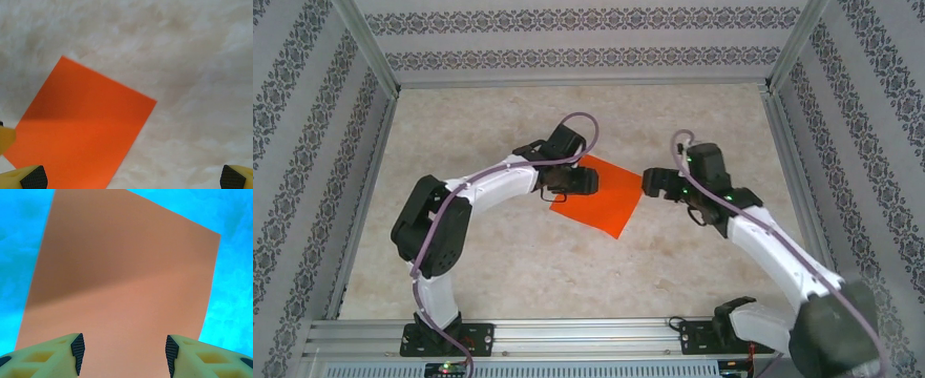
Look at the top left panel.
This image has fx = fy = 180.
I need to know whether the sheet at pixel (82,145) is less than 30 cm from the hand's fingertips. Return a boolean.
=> True
